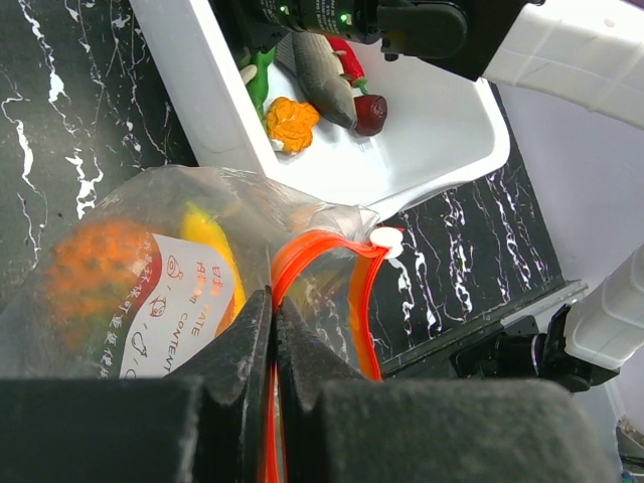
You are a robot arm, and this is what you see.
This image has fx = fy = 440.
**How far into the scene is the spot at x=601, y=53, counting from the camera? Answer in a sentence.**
The depth of the spot at x=601, y=53 is 10.4 inches.

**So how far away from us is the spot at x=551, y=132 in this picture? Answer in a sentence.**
The estimated depth of the spot at x=551, y=132 from the camera is 31.2 inches.

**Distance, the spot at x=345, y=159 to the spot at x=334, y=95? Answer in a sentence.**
In the real scene, the spot at x=345, y=159 and the spot at x=334, y=95 are separated by 3.1 inches, point to point.

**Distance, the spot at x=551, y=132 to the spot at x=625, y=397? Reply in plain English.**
Straight-line distance, the spot at x=551, y=132 to the spot at x=625, y=397: 18.9 inches.

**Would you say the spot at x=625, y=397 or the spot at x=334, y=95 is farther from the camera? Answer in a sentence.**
From the camera's viewpoint, the farther of the spot at x=625, y=397 and the spot at x=334, y=95 is the spot at x=625, y=397.

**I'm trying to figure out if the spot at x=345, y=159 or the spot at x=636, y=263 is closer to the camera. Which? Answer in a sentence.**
Between the spot at x=636, y=263 and the spot at x=345, y=159, the nearer to the camera turns out to be the spot at x=636, y=263.

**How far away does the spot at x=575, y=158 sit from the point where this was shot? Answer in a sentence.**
Along the camera's viewing axis, the spot at x=575, y=158 is 30.6 inches out.

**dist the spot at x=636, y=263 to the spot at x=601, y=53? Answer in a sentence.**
From the spot at x=636, y=263 to the spot at x=601, y=53 it is 8.7 inches.

